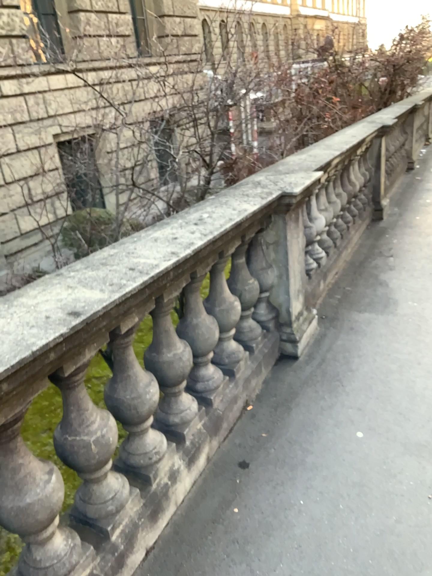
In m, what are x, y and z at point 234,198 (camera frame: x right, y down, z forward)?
(0.09, -0.41, 2.36)

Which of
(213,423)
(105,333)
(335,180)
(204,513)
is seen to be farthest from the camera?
(335,180)

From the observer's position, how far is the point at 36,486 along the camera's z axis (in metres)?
1.31

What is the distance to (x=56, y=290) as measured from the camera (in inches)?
54.9

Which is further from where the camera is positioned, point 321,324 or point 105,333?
point 321,324

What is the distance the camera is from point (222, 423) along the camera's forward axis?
7.52 feet

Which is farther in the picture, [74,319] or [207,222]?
[207,222]

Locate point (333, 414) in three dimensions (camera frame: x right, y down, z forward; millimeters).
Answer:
(591, 663, 2416)

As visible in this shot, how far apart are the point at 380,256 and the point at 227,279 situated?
247 cm

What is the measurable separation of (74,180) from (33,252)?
0.57 meters

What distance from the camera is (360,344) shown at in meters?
3.02

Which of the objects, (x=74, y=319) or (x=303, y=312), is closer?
(x=74, y=319)

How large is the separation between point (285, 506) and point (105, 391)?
858 millimetres

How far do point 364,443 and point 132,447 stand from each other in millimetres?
1095

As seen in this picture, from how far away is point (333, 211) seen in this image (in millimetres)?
4160

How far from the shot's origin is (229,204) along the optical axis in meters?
2.25

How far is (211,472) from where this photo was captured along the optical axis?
212 centimetres

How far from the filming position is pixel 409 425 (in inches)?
90.7

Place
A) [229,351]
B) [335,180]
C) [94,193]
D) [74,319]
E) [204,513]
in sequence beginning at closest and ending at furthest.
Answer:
[74,319], [204,513], [229,351], [94,193], [335,180]

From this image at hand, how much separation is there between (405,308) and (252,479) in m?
1.90

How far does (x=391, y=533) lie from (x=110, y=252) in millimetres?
1451

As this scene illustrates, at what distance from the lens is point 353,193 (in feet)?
15.7

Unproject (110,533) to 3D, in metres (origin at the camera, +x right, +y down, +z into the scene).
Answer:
(-0.35, 0.83, 1.60)
